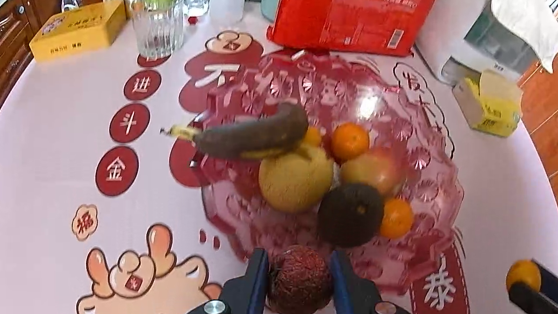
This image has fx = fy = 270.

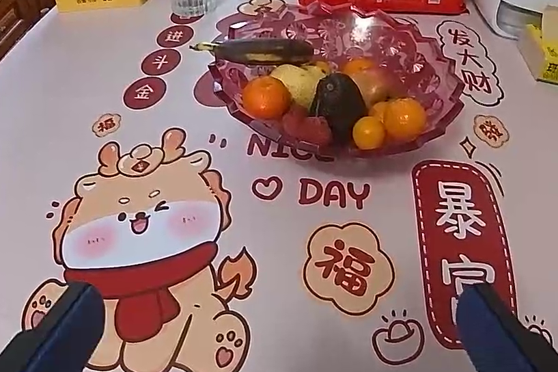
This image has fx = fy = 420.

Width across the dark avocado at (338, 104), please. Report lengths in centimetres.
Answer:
~4 cm
